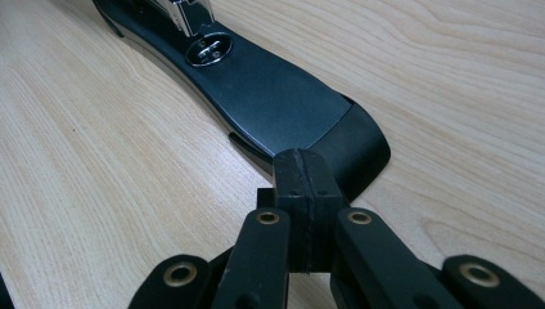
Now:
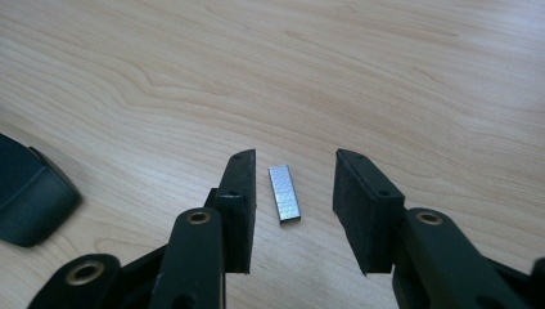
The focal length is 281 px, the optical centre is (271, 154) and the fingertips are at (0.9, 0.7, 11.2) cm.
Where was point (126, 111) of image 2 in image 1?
[412, 49]
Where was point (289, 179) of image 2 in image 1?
out of view
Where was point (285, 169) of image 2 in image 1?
out of view
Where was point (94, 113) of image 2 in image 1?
[366, 47]
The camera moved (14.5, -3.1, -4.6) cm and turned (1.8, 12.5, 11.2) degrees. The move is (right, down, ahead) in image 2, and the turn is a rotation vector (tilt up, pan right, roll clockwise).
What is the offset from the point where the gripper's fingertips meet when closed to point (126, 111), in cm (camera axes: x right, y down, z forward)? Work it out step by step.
Match in image 1: (412, 49)
Lens distortion: small
With the camera's turn undone = (412, 49) rotated by (-1.8, -12.5, -11.2) degrees = (321, 48)
Shift in x = 321 - 126 = 195 px
Pixels from centre = 321 - 271 = 50 px
Depth = (focal length × move right - pixels from centre × move ahead) / shift = (281 × 14.5 - 50 × (-4.6)) / 195 = (4074.5 - (-230)) / 195 = 4304.5 / 195 = 22.1 cm
Right of the camera = (x - centre x) × depth / focal length = (126 - 271) × 22.1 / 281 = -11.4 cm
Down from the camera = (y - centre y) × depth / focal length = (111 - 154) × 22.1 / 281 = -3.4 cm
From the fingertips = (right, down, depth) - fingertips = (-11.4, -3.4, 22.1) - (0.9, 0.7, 11.2) = (-12.3, -4.1, 10.9) cm
Would the fingertips close on that exact spot? no
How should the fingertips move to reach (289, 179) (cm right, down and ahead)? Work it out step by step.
Match in image 1: out of view, so can't triangulate
Estimated depth ≈ 16.9 cm
Right of the camera = (x - centre x) × depth / focal length = (289 - 271) × 16.9 / 281 = 1.1 cm
Down from the camera = (y - centre y) × depth / focal length = (179 - 154) × 16.9 / 281 = 1.5 cm
From the fingertips = (right, down, depth) - fingertips = (1.1, 1.5, 16.9) - (0.9, 0.7, 11.2) = (0.2, 0.8, 5.7) cm
Would the fingertips close on that exact spot? no
